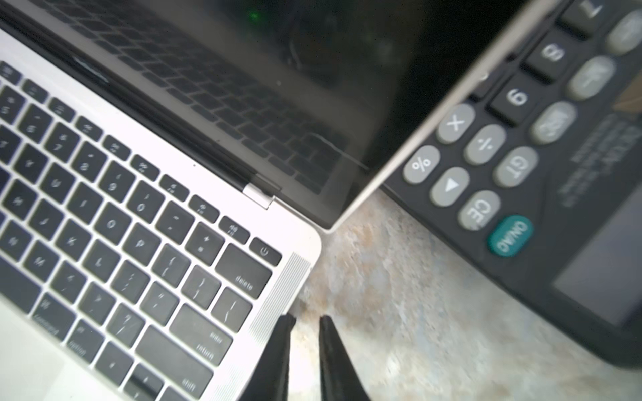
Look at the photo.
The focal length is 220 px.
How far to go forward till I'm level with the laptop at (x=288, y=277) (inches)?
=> 1.1 in from the fingertips.
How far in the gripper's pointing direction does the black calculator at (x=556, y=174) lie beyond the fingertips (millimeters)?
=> 22 mm forward.
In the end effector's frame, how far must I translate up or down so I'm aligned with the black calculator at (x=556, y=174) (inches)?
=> The gripper should go 2.2 in up.
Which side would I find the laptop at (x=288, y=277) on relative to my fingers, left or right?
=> Left.
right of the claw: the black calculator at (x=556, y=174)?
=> Yes.
